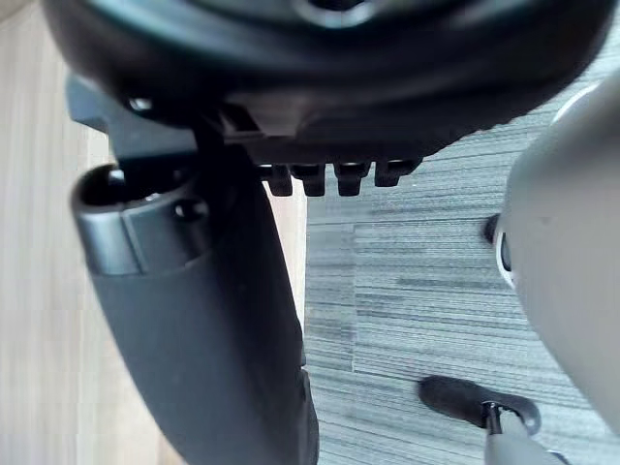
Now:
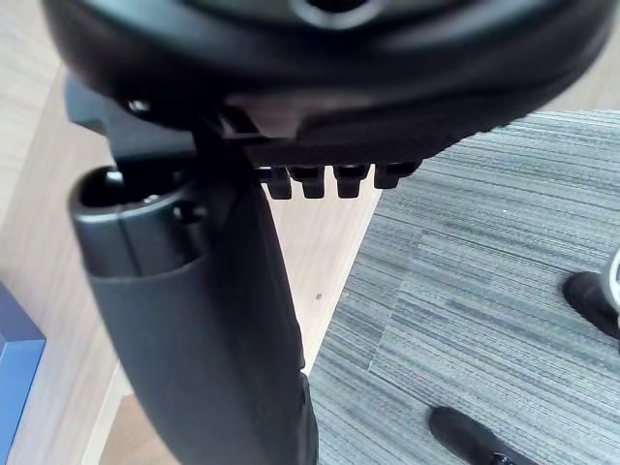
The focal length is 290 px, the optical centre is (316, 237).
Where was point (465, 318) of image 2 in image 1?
[417, 290]
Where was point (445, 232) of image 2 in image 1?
[373, 221]
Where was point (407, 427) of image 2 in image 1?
[404, 409]
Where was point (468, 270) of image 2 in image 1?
[404, 247]
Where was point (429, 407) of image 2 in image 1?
[416, 382]
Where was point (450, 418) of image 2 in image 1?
[437, 385]
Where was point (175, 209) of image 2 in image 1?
on the gripper
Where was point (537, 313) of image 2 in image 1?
[472, 264]
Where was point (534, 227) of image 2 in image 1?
[442, 190]
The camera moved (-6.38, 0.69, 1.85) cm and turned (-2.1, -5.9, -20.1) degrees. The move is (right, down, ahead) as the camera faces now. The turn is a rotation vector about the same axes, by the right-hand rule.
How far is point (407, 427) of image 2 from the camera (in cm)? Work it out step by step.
In image 1: (404, 409)
Lens distortion: small
Without the rotation = (404, 409) rotated by (2.1, 5.9, 20.1) degrees = (371, 424)
Parallax in x = 371 − 407 = -36 px
Pixels from centre = 371 − 316 = 55 px
Depth = (focal length × move right − pixels from centre × move ahead) ÷ parallax = (290 × (-6.38) − 55 × 1.85) ÷ (-36) = (-1850.2 − 101.75) ÷ (-36) = -1951.95 ÷ (-36) = 54.2 cm
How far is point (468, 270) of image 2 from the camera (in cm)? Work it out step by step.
In image 1: (404, 247)
Lens distortion: small
Without the rotation = (404, 247) rotated by (2.1, 5.9, 20.1) degrees = (430, 273)
Parallax in x = 430 − 468 = -38 px
Pixels from centre = 430 − 316 = 114 px
Depth = (focal length × move right − pixels from centre × move ahead) ÷ parallax = (290 × (-6.38) − 114 × 1.85) ÷ (-38) = (-1850.2 − 210.9) ÷ (-38) = -2061.1 ÷ (-38) = 54.2 cm
